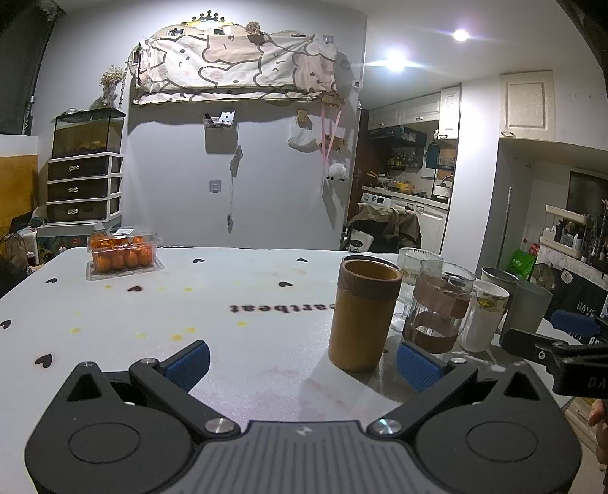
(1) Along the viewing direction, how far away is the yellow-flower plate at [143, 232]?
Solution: no yellow-flower plate in view
(2) At which pixel can you see the tan bamboo cup, and how far away, in millimetres?
Solution: [362, 315], 297 mm
(3) What is the direct line distance between point [234, 168] and point [156, 461]?
Solution: roughly 1325 mm
(4) How far away does point [110, 176] sit from the point where this was shot?
Solution: roughly 915 mm
(5) Where along the depth axis is the white table at [151, 311], counting from the camera?
Solution: roughly 391 mm
